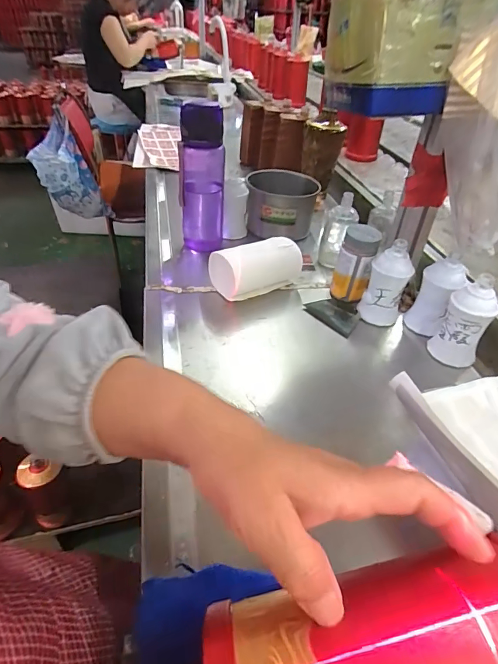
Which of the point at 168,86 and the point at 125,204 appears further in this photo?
the point at 168,86

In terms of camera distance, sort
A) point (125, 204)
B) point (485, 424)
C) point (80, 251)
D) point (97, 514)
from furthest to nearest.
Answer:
1. point (80, 251)
2. point (125, 204)
3. point (97, 514)
4. point (485, 424)

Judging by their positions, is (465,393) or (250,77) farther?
(250,77)

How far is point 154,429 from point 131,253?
1.985 meters

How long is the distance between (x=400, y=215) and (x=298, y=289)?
0.612ft

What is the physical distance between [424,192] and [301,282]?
0.710ft

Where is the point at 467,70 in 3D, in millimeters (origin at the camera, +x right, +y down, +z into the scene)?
(223, -266, 407)

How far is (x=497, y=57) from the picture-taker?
1.306 feet

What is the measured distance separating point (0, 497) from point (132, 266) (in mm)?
1379

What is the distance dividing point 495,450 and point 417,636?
0.244 m

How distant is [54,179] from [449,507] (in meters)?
1.368

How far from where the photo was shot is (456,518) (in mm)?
188

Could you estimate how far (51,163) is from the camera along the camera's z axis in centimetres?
119.7

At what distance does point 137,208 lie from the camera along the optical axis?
150.4 cm

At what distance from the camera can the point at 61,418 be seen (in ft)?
0.783

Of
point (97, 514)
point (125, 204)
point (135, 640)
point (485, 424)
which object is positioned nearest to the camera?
point (135, 640)

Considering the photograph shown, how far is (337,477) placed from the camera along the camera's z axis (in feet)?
0.618

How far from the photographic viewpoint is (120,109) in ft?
7.670

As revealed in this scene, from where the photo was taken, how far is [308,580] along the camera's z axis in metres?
0.174

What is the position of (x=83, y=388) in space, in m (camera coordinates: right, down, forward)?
(-0.099, 0.034, 0.240)

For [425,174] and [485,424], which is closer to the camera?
[485,424]

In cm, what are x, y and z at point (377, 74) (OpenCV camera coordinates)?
(12.9, -25.9, 40.2)

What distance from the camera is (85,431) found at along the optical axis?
24.5cm
